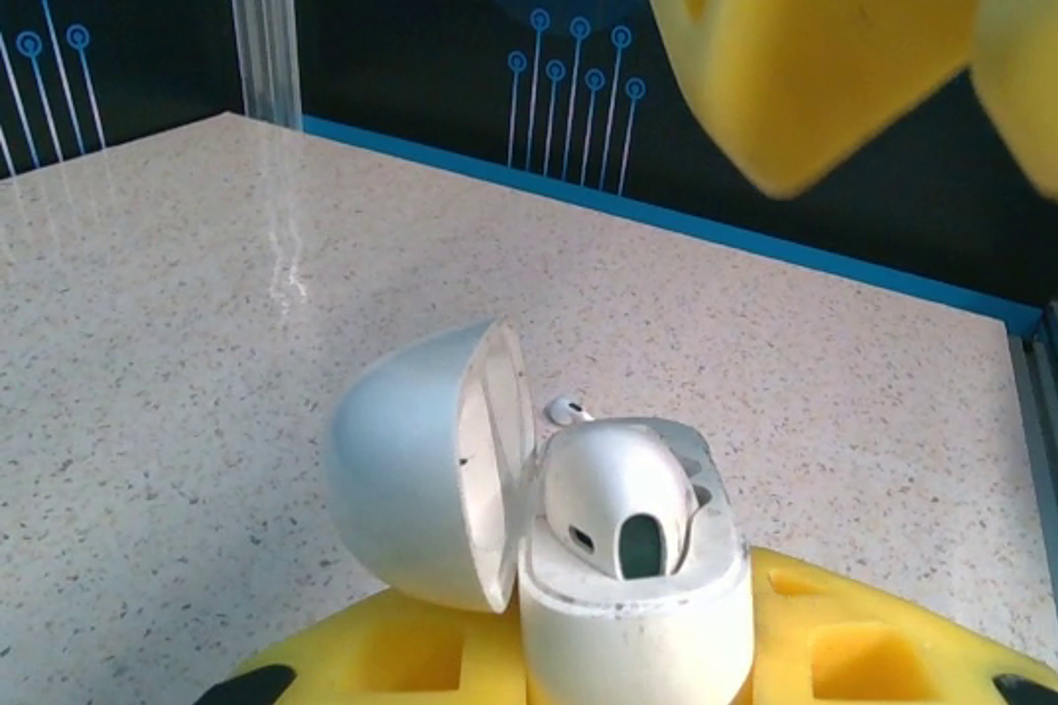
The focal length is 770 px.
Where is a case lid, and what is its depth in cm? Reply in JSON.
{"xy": [430, 448], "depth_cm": 5.8}
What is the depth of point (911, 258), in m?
0.62
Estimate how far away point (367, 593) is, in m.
0.29
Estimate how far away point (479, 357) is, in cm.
7.1
